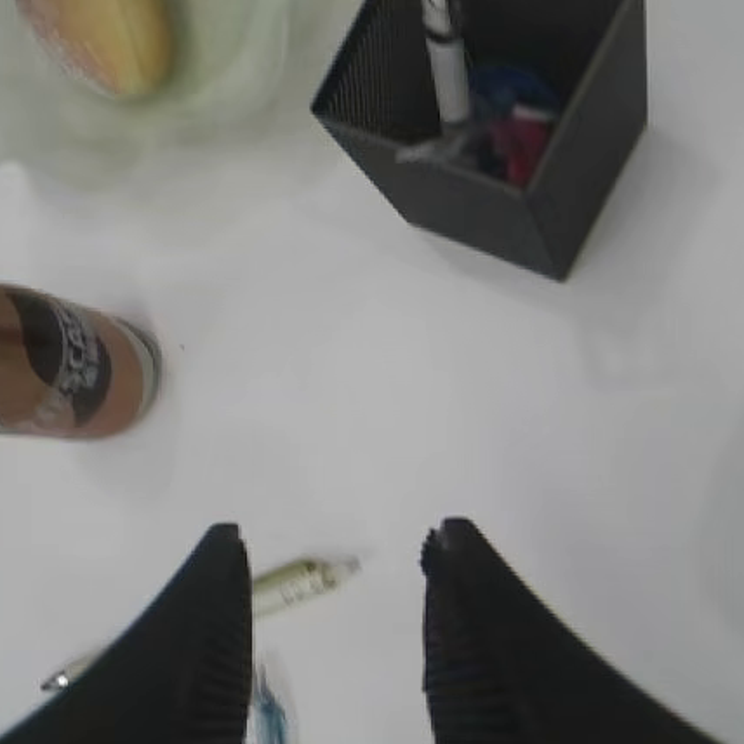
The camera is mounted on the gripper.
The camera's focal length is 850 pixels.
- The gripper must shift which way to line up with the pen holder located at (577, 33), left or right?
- Looks like right.
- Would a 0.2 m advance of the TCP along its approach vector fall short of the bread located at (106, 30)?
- Yes
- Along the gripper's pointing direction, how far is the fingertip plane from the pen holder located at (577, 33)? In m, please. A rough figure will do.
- The pen holder located at (577, 33) is 0.20 m ahead.
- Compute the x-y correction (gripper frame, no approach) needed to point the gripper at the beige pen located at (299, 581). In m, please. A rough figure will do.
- The alignment correction needed for the beige pen located at (299, 581) in gripper coordinates is 0.01 m to the left and 0.14 m down.
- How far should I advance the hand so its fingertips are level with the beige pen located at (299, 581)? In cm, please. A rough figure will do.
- 17 cm.
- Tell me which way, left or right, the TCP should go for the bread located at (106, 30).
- Pretty sure it's left.
